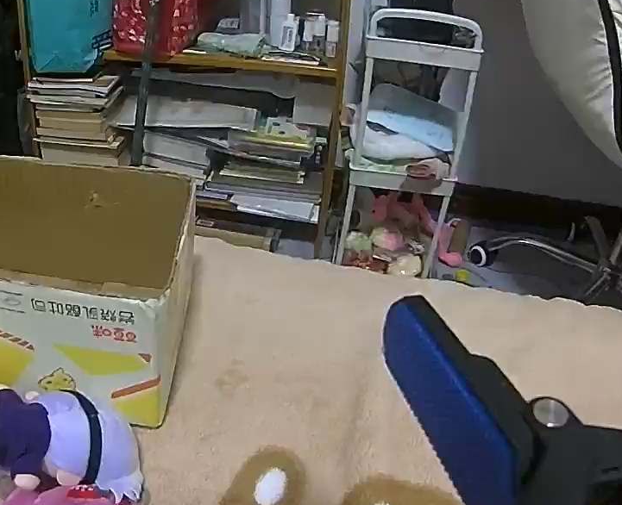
- Find out if the box @ x=6, y=255 is farther than 20 centimeters from the camera
- Yes.
- Find out if the spot at pixel x=223, y=206 is farther than 80 centimeters from the camera
- Yes.
- Find out if the spot at pixel x=185, y=493 is farther than 20 centimeters from the camera
- Yes.
- Find out if the spot at pixel x=494, y=135 is farther than 200 centimeters from the camera
- No.
- Find out if the spot at pixel x=189, y=182 is farther than 50 centimeters from the camera
- No.
- Find out if the spot at pixel x=279, y=183 is farther than 51 centimeters from the camera
- Yes.
- At what distance from the camera does the spot at pixel x=119, y=46 appear (centimeters)? Answer in a sentence.
- From the lens, the spot at pixel x=119, y=46 is about 95.8 centimeters away.
